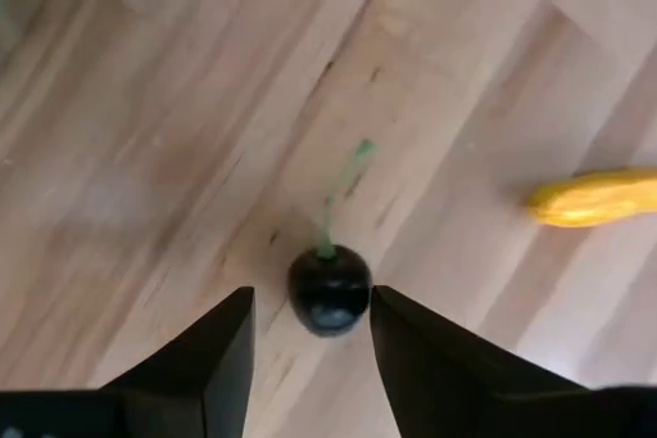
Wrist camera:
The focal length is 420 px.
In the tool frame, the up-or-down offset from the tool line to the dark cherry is six millimetres up.
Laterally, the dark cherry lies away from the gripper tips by three millimetres right.
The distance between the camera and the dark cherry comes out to one hundred eight millimetres.
